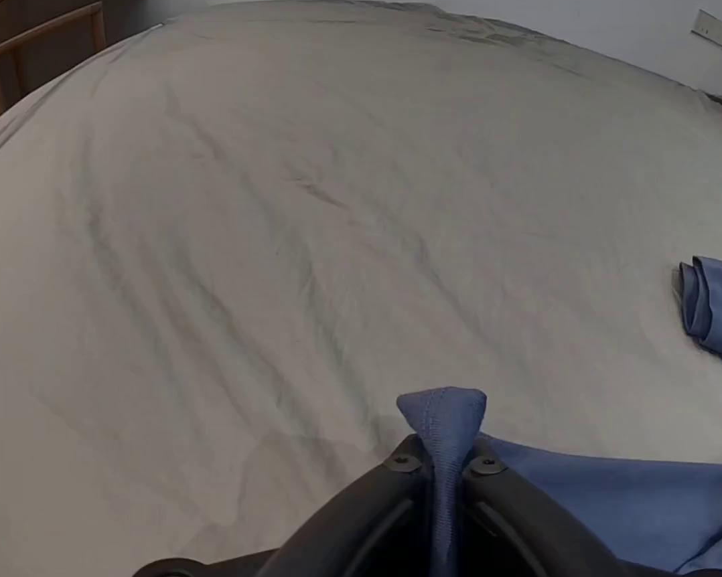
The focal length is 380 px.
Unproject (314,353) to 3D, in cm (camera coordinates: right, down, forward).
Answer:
(-2.2, 3.0, 17.9)

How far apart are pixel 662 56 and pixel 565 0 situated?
0.420 m

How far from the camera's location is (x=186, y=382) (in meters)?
0.168

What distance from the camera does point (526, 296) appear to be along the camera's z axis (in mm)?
203

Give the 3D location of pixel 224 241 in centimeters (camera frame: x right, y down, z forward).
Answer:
(-8.5, -2.7, 22.8)

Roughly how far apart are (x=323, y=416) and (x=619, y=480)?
0.134 metres

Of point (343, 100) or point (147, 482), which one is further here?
point (343, 100)

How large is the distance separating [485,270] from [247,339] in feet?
0.454

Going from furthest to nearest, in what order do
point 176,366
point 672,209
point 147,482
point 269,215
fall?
point 672,209 > point 269,215 > point 176,366 > point 147,482

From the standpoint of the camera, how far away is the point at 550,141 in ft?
1.148

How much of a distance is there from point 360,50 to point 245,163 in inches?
15.55

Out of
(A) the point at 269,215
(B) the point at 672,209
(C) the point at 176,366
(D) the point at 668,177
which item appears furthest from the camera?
(D) the point at 668,177

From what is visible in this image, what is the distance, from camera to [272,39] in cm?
58.8

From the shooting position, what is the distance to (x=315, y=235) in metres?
0.233

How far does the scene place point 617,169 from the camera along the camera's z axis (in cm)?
32.1

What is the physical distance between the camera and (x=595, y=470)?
13.1 cm

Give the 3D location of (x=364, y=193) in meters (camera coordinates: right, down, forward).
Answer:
(0.001, -0.067, 0.264)

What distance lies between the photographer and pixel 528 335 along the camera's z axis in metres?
0.185

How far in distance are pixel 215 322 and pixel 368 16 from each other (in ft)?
3.017

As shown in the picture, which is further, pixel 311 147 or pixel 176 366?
pixel 311 147

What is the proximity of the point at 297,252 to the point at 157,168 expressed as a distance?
0.550 ft

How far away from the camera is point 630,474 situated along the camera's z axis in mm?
127
